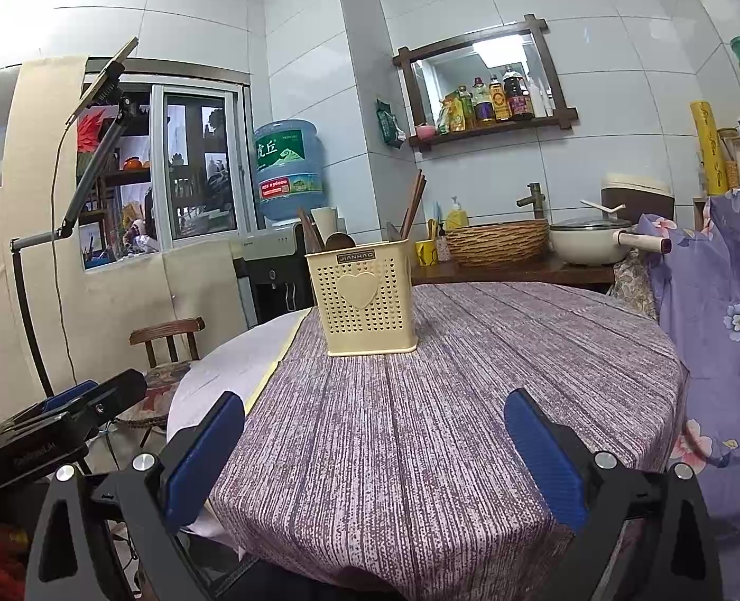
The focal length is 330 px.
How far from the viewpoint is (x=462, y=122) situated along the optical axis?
1176 mm

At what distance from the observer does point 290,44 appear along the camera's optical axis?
1162mm

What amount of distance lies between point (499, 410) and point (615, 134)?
4.336ft

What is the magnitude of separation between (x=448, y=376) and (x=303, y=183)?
96.8cm

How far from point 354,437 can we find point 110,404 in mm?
203

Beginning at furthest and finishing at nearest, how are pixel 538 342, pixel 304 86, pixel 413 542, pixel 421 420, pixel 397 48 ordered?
1. pixel 397 48
2. pixel 304 86
3. pixel 538 342
4. pixel 421 420
5. pixel 413 542

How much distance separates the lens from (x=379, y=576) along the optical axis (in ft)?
0.453

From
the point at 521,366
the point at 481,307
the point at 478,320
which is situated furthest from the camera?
the point at 481,307

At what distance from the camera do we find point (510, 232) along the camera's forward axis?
0.910 m

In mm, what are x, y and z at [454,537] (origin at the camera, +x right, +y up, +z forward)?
(48, -136, 146)

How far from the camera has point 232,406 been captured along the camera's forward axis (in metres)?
0.103

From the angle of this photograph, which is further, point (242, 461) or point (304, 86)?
point (304, 86)

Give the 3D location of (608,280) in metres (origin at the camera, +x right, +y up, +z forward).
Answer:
(0.664, 0.056, 0.730)

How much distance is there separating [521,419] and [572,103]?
1444mm

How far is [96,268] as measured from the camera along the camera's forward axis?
2.489 feet

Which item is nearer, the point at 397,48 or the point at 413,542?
the point at 413,542

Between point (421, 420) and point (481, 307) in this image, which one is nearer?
point (421, 420)

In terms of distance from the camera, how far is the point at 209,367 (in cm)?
49.2

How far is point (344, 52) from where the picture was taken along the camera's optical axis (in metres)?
1.038

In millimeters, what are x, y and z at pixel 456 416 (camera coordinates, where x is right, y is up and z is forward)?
(78, -105, 274)

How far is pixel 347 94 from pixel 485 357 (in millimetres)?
1151

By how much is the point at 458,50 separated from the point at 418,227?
90.2cm

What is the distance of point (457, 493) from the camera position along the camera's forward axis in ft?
0.598
